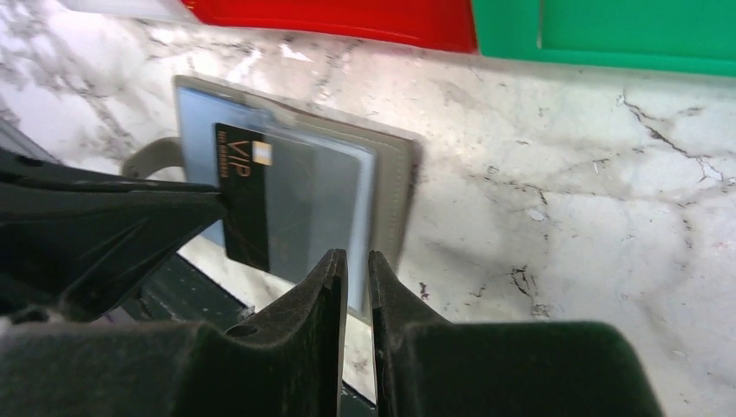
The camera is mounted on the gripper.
real distance pixel (x=664, y=69) to pixel (x=31, y=117) (millimeters):
509
distance camera to pixel (x=521, y=95) (millimeters):
130
farther from lens, pixel (x=593, y=310) or pixel (x=664, y=69):
pixel (x=593, y=310)
